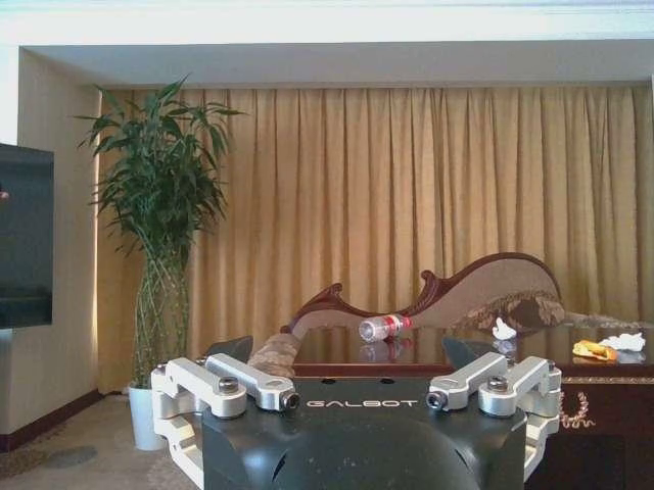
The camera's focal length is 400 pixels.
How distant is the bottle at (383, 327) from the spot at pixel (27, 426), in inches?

93.9

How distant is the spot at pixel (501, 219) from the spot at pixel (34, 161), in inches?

119.4

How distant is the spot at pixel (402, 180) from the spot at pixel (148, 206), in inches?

68.9

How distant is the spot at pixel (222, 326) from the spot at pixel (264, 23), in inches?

79.2

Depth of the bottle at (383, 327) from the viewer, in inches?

43.0

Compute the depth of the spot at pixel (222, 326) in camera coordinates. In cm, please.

295.8

